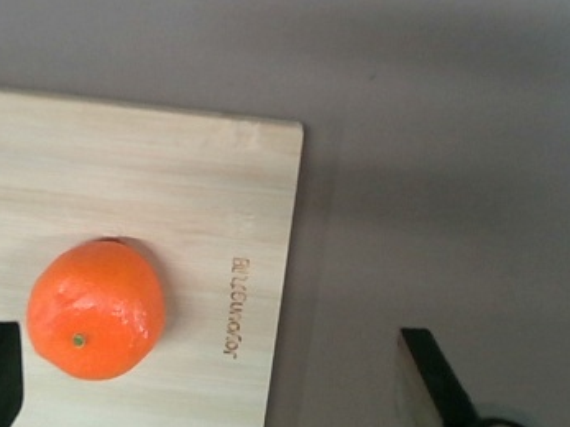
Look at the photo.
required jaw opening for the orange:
7.3 cm
